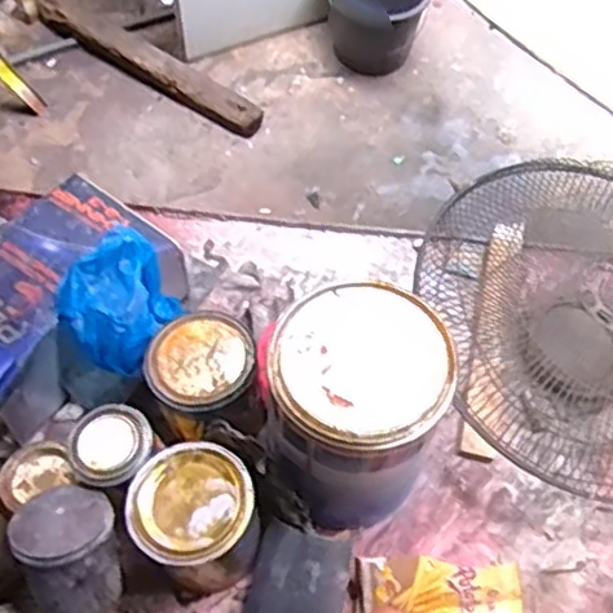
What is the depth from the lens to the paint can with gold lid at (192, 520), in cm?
71.5
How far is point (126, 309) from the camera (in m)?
0.716
